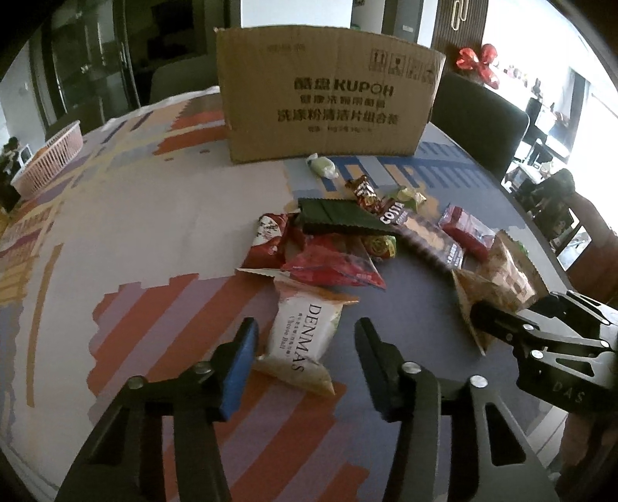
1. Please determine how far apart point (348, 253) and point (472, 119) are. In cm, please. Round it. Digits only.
76
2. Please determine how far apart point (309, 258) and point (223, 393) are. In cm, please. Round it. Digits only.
8
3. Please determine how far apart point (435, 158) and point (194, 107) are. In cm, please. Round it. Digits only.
48
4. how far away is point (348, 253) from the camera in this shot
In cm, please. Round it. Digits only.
13
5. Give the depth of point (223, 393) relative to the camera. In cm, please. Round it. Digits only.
7
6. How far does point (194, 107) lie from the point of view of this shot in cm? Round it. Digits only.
39
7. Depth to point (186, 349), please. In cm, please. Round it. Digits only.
13
